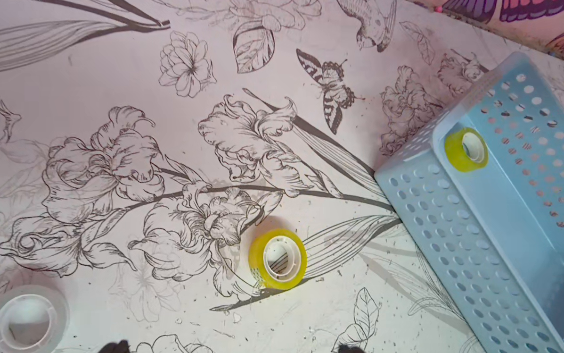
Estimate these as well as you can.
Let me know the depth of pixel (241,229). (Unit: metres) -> 0.279 m
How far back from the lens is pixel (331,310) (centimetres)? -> 29.9 cm
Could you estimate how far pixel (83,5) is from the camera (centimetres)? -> 26.3 cm
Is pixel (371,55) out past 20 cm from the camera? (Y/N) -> Y
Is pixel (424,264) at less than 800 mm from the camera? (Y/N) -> Y
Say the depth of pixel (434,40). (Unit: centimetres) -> 47.4 cm
